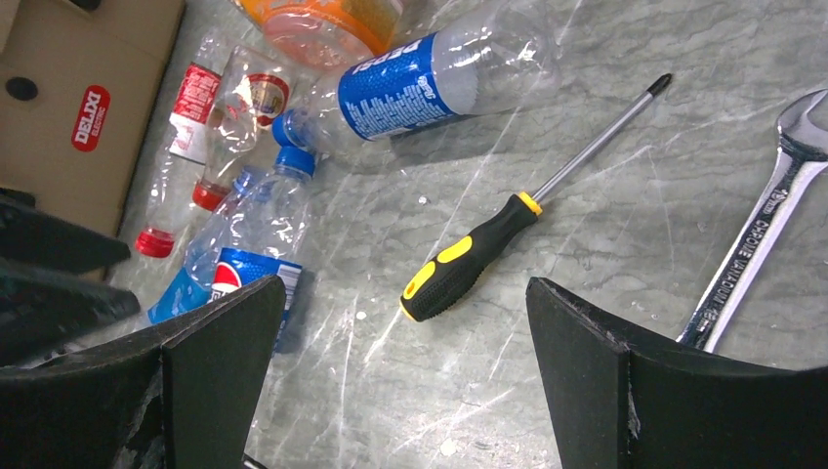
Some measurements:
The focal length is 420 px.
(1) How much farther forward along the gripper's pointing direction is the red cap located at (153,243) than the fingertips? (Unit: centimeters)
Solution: About 17.2 centimeters.
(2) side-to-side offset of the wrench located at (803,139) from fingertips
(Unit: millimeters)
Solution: Right 182 millimeters.
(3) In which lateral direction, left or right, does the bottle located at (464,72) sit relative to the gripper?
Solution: Right.
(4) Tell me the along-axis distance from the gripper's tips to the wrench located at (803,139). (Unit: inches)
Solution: About 3.0 inches.
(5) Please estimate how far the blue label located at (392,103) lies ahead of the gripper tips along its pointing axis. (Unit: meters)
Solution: About 0.153 meters.
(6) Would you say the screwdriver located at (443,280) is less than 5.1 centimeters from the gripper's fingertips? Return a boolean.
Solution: False
